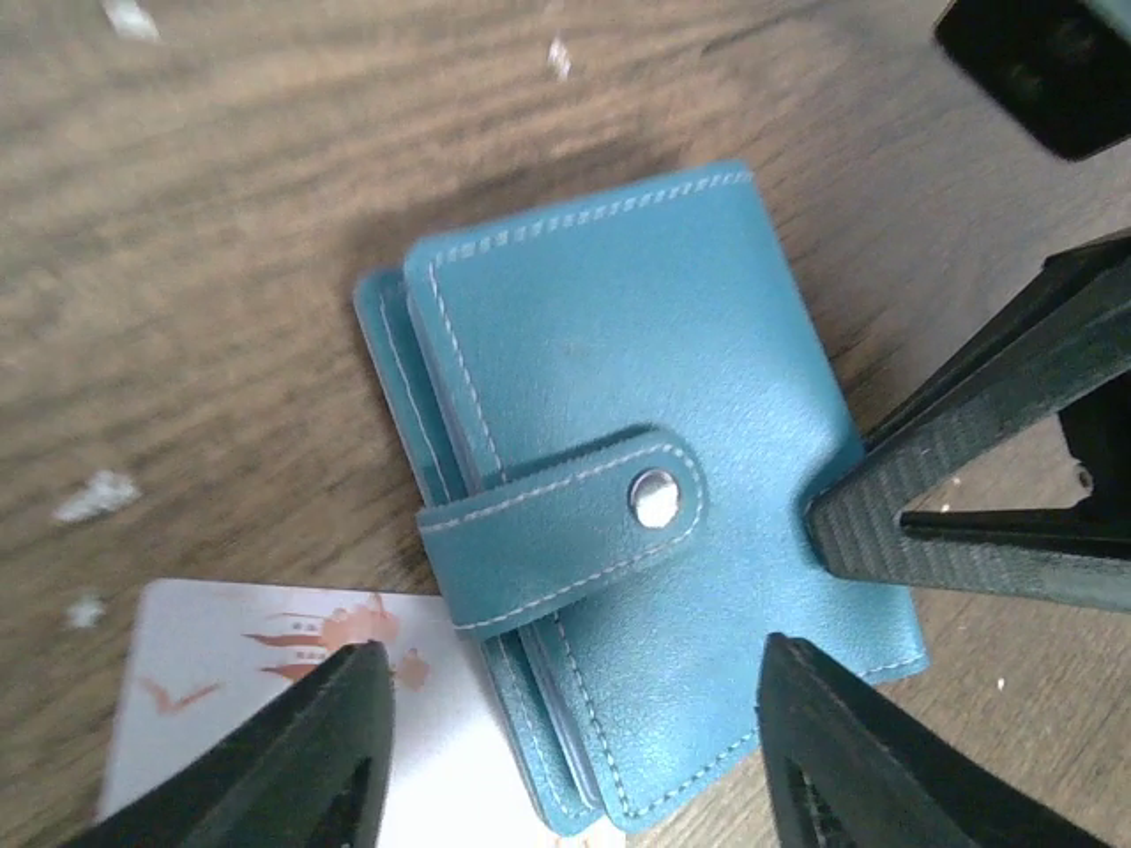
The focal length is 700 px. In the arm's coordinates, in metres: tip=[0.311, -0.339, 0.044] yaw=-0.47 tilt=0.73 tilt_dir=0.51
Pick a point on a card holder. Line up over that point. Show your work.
Card holder: pixel (622, 416)
Going straight down, the gripper lands at: (517, 657)
Error right in the image ≈ 0.014 m
Error up in the image ≈ 0.041 m
Image right, in the arm's axes = (cos(yaw), sin(yaw)) = (cos(-0.47), sin(-0.47)) = (0.892, -0.453)
Image up, in the arm's axes = (-sin(yaw), cos(yaw)) = (0.453, 0.892)
Move = error right * image right + error up * image up = 0.014 * (0.892, -0.453) + 0.041 * (0.453, 0.892) = (0.031, 0.030) m
New position = tip + move = (0.311, -0.339) + (0.031, 0.030) = (0.342, -0.309) m
Length of the move = sqrt(0.031^2 + 0.030^2) = 0.043 m
Lined up before the move (within 0.02 m)? 0.043 >= 0.02, so no
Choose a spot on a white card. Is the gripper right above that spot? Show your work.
White card: pixel (218, 649)
Going straight down, the gripper lands at: (517, 657)
Error right in the image ≈ -0.046 m
Error up in the image ≈ 0.004 m
Image right, in the arm's axes = (cos(yaw), sin(yaw)) = (cos(-0.47), sin(-0.47)) = (0.892, -0.453)
Image up, in the arm's axes = (-sin(yaw), cos(yaw)) = (0.453, 0.892)
Move = error right * image right + error up * image up = -0.046 * (0.892, -0.453) + 0.004 * (0.453, 0.892) = (-0.039, 0.024) m
New position = tip + move = (0.311, -0.339) + (-0.039, 0.024) = (0.272, -0.315) m
Length of the move = sqrt((-0.039)^2 + 0.024^2) = 0.046 m
Lined up (within 0.02 m)? 0.046 >= 0.02, so no
